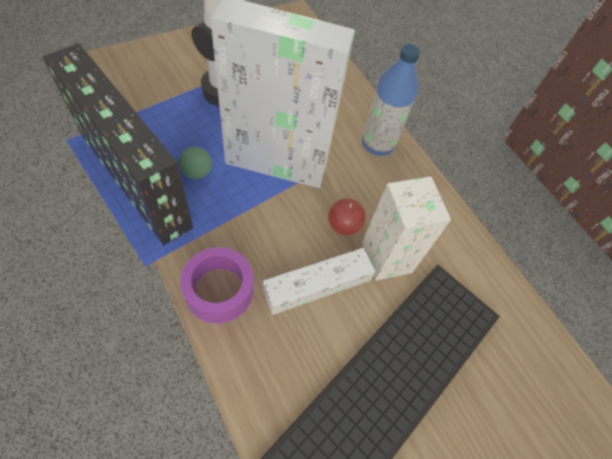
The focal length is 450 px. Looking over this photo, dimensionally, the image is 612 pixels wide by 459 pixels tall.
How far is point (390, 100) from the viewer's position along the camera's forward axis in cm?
76.6

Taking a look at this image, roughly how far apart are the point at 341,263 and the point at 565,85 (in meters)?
1.511

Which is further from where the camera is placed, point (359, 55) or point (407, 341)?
point (359, 55)

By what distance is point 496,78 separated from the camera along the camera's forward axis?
2325 mm

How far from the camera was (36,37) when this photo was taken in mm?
2150

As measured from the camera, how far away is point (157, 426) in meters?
1.393

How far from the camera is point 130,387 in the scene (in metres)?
1.439

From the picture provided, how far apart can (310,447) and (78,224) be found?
4.645 feet

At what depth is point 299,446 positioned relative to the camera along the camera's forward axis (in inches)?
24.04

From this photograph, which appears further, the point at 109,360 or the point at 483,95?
the point at 483,95

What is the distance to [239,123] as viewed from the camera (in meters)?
0.739

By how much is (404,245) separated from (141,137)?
15.67 inches

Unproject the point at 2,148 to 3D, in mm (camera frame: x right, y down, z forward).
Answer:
(-1203, -321, 1832)

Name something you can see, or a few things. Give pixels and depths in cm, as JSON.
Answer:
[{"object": "keyboard", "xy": [392, 377], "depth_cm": 66.3}, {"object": "box", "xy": [317, 280], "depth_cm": 70.5}]

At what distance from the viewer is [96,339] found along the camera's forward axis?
59.13 inches

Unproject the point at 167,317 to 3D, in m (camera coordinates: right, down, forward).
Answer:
(-0.471, 0.302, 1.558)

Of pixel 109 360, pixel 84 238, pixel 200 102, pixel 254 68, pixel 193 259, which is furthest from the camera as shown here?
pixel 84 238

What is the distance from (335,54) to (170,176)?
0.899 ft
